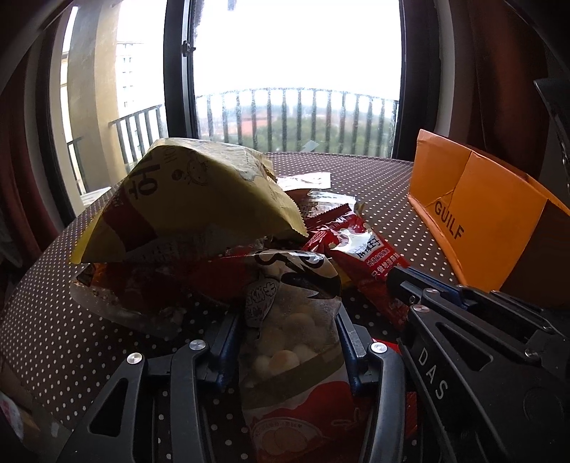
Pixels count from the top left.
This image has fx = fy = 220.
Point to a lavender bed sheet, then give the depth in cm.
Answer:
Lavender bed sheet not found
Let me check the distance from the point at (355, 228) to the point at (229, 123). [cm] A rough figure will do. Digits only.
Answer:
65
Locate a balcony railing and estimate the distance from the camera (cm).
Answer:
(296, 114), 63 centimetres
